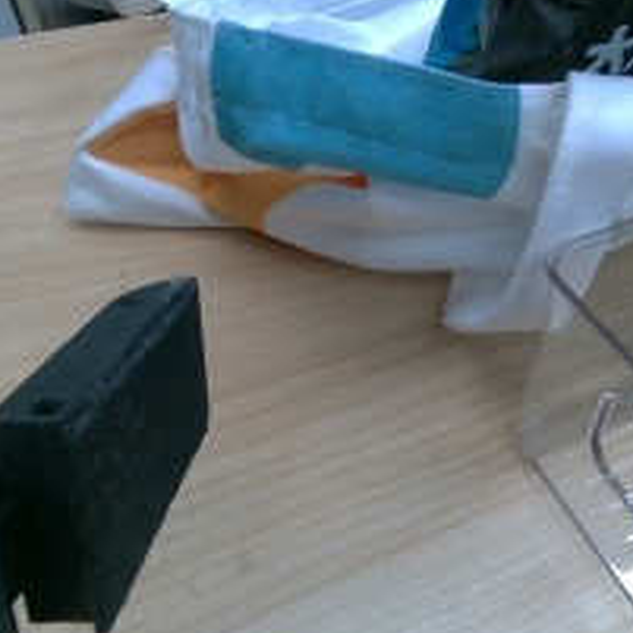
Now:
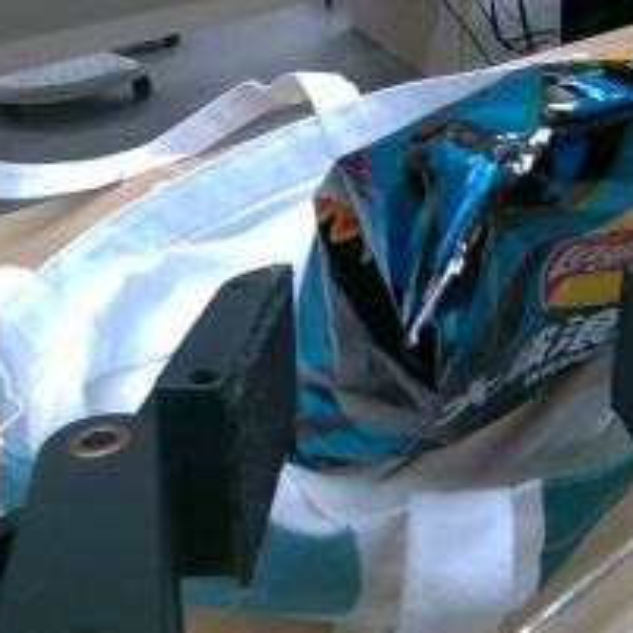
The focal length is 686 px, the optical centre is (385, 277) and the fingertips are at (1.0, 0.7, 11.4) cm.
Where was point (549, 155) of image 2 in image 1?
out of view
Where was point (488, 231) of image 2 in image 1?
out of view
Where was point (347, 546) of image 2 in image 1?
[513, 99]
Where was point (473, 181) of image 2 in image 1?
out of view
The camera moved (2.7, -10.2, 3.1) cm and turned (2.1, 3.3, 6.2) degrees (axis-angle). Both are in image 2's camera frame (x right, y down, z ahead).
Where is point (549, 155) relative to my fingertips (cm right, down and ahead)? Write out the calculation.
Match in image 1: out of view, so can't triangulate
Estimated depth: about 14.5 cm
Right of the camera = (x - centre x) * depth / focal length = (549 - 385) * 14.5 / 686 = 3.5 cm
Down from the camera = (y - centre y) * depth / focal length = (155 - 277) * 14.5 / 686 = -2.6 cm
Offset = (right, down, depth) - fingertips = (3.5, -2.6, 14.5) - (1.0, 0.7, 11.4) = (2.5, -3.3, 3.1) cm
Between the fingers? no
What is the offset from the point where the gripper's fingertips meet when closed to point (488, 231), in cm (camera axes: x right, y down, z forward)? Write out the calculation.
Match in image 1: out of view, so can't triangulate
Estimated depth: about 14.5 cm
Right of the camera = (x - centre x) * depth / focal length = (488 - 385) * 14.5 / 686 = 2.2 cm
Down from the camera = (y - centre y) * depth / focal length = (231 - 277) * 14.5 / 686 = -1.0 cm
Offset = (right, down, depth) - fingertips = (2.2, -1.0, 14.5) - (1.0, 0.7, 11.4) = (1.2, -1.7, 3.1) cm
Between the fingers? no
